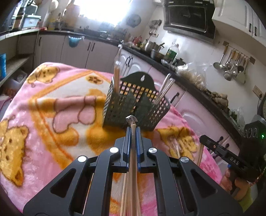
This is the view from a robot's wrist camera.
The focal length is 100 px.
* **viewer distance to the dark perforated utensil caddy at pixel 133,106:** 26.0 cm
* **farther of point 199,82 and point 153,124:** point 199,82
* **point 155,170 vs point 147,107 nearer:** point 155,170
* **distance from camera to point 170,142:** 33.4 cm
* **dist point 155,170 to the dark perforated utensil caddy at pixel 133,106:** 20.1 cm
* **point 126,60 distance from lens:** 116.1 cm
